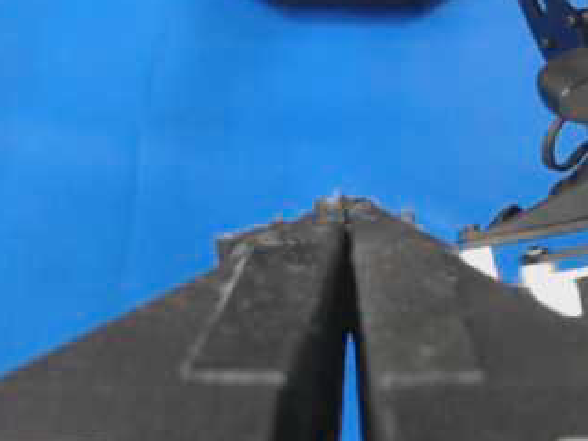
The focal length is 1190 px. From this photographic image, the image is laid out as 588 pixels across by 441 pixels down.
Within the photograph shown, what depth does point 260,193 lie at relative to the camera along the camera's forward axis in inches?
23.34

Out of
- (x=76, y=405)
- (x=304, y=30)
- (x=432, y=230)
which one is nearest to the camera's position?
(x=76, y=405)

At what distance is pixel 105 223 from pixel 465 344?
0.497 metres

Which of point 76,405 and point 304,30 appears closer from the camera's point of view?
point 76,405

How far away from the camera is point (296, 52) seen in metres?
0.697

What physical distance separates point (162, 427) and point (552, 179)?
54.2cm

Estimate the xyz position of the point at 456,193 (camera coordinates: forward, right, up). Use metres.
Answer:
(0.591, 0.081, 0.013)

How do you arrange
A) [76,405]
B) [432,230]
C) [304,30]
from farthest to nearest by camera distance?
[304,30] → [432,230] → [76,405]

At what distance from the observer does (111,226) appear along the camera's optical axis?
1.887 feet

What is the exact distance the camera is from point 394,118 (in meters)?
0.644

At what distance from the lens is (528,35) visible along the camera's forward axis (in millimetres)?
709

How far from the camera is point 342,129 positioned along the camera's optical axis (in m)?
0.635

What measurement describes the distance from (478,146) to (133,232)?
18.6 centimetres

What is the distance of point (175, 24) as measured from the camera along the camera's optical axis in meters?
0.723

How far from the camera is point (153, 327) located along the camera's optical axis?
0.096 m

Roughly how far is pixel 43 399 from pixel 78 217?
0.507 m

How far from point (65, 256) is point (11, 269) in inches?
0.95

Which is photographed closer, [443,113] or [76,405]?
[76,405]

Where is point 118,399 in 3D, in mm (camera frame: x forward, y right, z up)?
(80, -12, -12)

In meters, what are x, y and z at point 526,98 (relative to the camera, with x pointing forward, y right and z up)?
(0.657, 0.129, 0.068)

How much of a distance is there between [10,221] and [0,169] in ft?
0.140

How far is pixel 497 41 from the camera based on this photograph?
705 mm
